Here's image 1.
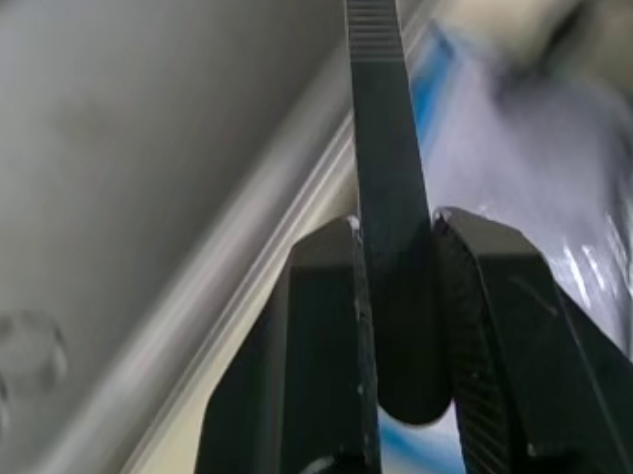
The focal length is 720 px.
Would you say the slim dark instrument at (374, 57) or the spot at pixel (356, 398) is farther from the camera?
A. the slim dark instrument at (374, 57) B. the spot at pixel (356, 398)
A. the slim dark instrument at (374, 57)
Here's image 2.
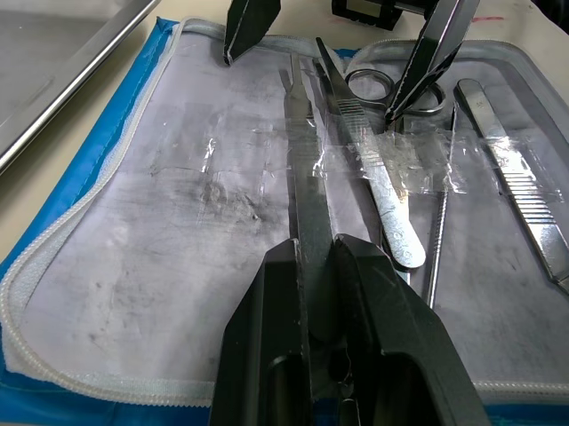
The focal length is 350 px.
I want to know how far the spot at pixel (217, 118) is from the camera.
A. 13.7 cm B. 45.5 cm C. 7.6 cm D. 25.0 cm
A. 13.7 cm
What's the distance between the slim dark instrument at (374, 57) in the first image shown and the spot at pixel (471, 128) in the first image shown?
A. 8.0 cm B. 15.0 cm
B. 15.0 cm
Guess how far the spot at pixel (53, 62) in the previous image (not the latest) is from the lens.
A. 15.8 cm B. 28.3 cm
B. 28.3 cm
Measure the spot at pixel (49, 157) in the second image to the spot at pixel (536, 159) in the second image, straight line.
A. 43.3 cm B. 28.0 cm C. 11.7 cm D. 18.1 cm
D. 18.1 cm
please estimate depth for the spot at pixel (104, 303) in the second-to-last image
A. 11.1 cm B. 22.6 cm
B. 22.6 cm
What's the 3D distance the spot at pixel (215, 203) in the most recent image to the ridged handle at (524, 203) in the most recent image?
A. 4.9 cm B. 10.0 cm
B. 10.0 cm
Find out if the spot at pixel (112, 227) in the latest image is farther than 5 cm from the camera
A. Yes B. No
A. Yes
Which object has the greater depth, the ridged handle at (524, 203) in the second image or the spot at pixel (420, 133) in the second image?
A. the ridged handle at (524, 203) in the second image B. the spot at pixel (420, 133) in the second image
B. the spot at pixel (420, 133) in the second image
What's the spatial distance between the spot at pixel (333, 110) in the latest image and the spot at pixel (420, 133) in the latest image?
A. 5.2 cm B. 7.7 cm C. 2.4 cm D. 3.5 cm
D. 3.5 cm
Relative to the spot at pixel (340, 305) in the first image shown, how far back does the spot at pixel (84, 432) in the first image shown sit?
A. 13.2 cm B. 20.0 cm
A. 13.2 cm
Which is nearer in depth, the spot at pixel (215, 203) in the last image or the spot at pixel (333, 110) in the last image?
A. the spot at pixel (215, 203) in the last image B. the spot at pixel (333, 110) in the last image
A. the spot at pixel (215, 203) in the last image
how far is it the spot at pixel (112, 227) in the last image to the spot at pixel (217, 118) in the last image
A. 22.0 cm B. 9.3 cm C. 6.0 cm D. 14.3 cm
C. 6.0 cm
